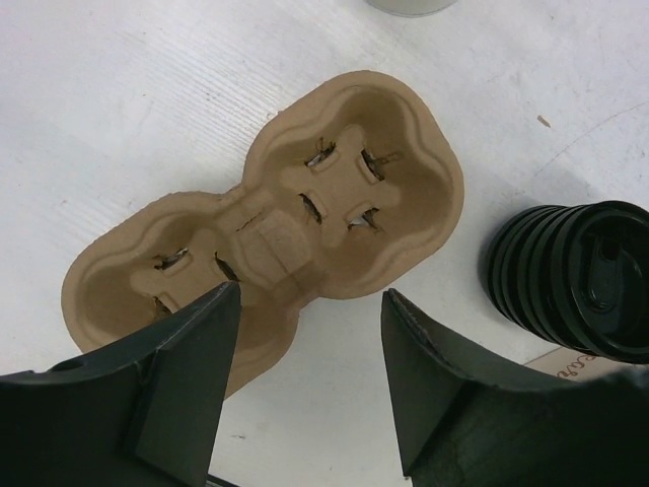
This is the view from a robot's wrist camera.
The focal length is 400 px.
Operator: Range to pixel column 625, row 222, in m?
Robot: 0.228 meters
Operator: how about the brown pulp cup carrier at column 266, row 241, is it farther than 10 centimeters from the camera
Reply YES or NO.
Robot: YES
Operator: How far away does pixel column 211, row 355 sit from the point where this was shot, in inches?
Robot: 4.5 inches
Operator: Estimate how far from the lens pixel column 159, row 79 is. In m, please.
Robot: 0.242 meters
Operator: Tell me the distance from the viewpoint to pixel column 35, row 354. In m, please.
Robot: 0.256 meters
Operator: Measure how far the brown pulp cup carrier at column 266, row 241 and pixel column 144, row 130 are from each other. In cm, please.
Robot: 11.5 centimeters
